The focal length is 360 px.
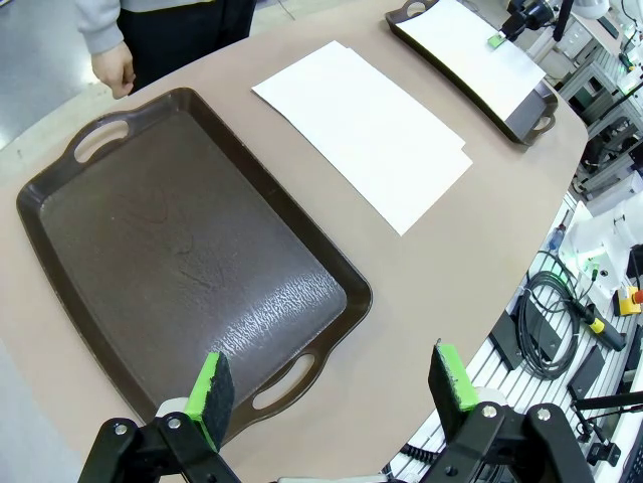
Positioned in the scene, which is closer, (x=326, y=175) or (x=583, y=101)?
(x=326, y=175)

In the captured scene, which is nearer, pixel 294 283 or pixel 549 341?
pixel 294 283

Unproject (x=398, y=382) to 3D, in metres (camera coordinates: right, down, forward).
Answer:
(0.093, 0.164, 0.412)

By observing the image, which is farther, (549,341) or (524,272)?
(549,341)

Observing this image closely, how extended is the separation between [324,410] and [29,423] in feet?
1.17

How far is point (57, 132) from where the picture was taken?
1.28 meters

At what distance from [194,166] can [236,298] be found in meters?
0.18

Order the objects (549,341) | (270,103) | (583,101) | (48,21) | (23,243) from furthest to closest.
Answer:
1. (583,101)
2. (48,21)
3. (549,341)
4. (270,103)
5. (23,243)

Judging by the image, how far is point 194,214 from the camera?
414 mm

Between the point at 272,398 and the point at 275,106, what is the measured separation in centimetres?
39.2

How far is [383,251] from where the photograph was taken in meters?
0.47

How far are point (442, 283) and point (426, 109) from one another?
30.6 cm

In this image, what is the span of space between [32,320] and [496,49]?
38.03 inches

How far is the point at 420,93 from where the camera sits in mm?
591

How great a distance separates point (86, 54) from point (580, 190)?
118.13 inches

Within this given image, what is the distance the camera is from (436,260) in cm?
48.1

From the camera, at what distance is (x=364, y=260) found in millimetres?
455

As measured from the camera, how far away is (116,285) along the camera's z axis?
364 mm

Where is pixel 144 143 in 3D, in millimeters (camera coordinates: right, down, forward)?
(-234, -136, 427)

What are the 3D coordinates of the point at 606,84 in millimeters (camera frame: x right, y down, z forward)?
(1533, -874, 1377)

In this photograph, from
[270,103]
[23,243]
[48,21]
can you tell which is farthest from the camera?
[48,21]

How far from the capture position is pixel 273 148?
1.564 ft

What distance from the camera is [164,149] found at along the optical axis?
0.43m
